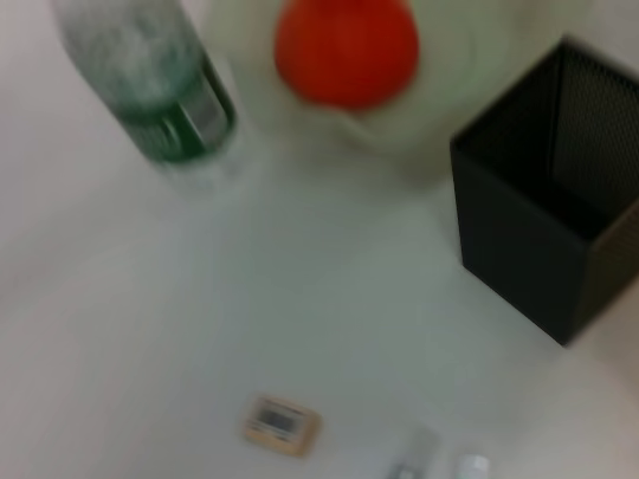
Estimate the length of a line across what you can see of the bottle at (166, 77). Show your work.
Real size ≈ 5.6 cm
Edges: (108, 108), (206, 56)
Size in pixels = √((206 - 108)² + (108 - 56)²) = 111 px
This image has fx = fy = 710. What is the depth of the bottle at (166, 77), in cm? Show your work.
Distance from the camera = focal length · real size / size in pixels = 710 · 5.6 / 111 = 35.8 cm
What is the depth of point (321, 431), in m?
0.343
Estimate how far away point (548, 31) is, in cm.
43.0
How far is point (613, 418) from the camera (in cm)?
33.0
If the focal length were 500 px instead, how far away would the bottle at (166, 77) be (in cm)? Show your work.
Distance from the camera = focal length · real size / size in pixels = 500 · 5.6 / 111 = 25.2 cm
